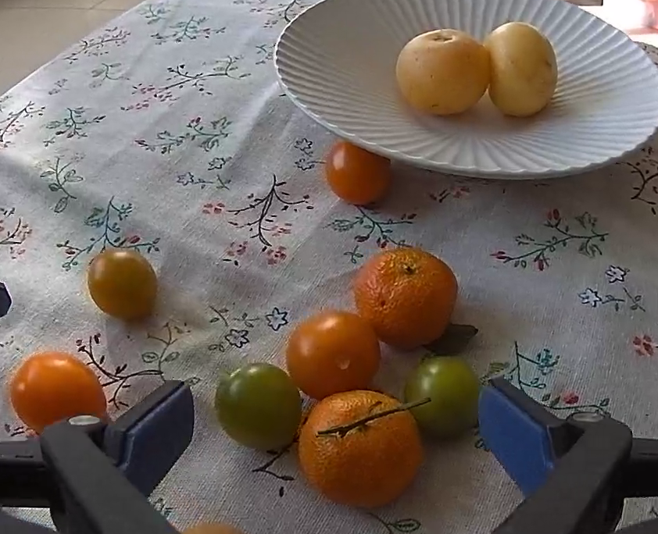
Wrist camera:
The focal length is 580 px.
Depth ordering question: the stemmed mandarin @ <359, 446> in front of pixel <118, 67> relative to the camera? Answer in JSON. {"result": true}
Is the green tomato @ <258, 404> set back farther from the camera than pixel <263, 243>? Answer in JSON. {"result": false}
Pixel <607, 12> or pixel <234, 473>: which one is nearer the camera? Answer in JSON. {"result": "pixel <234, 473>"}
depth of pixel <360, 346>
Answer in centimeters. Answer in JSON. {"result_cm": 19.2}
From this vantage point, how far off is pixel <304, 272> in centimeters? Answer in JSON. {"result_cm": 24.5}
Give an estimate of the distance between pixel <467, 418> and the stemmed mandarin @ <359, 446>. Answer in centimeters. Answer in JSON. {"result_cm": 3.9}
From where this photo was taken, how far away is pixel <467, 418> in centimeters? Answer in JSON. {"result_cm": 18.2}
